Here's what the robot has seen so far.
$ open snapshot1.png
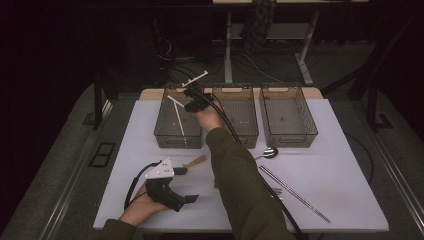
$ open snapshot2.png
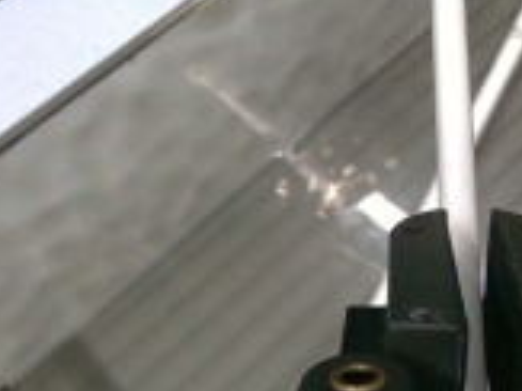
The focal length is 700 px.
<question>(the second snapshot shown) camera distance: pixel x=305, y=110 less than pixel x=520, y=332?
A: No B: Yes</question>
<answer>A</answer>
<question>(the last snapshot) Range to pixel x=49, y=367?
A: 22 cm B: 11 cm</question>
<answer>A</answer>
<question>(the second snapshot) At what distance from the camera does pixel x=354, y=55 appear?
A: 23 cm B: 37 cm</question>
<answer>A</answer>
